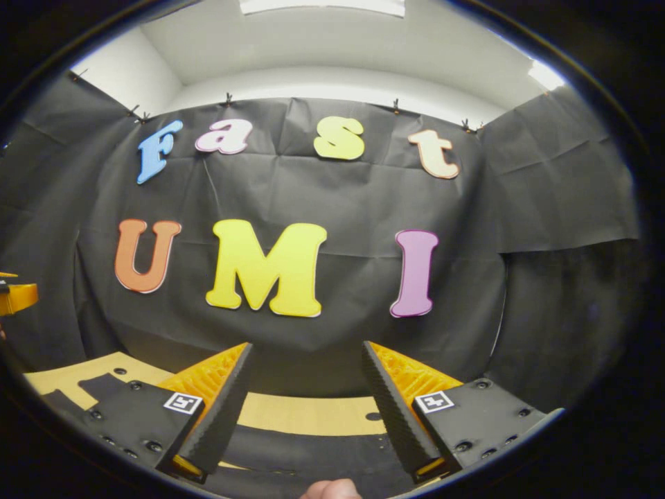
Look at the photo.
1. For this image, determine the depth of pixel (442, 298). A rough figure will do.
66 cm
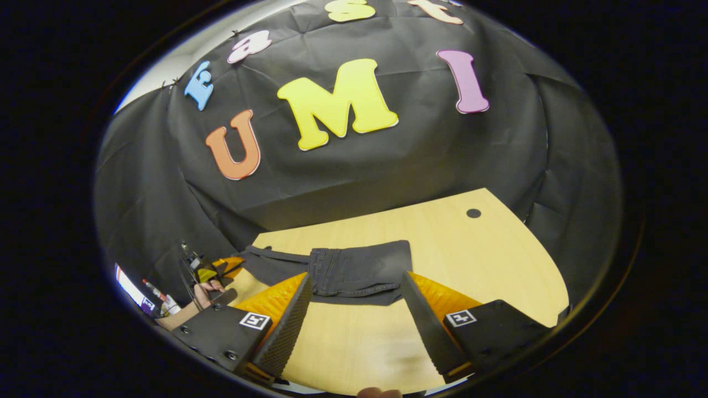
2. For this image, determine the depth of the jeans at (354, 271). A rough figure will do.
45 cm
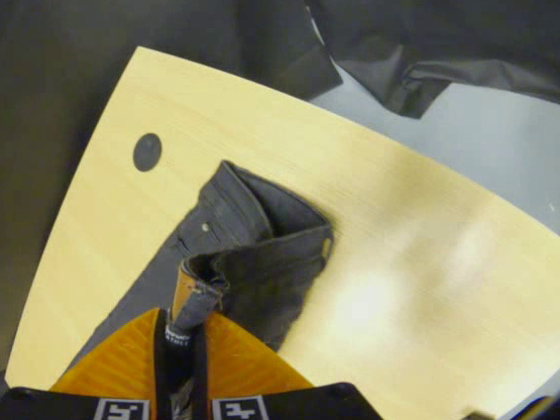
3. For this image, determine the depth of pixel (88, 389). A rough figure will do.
7 cm
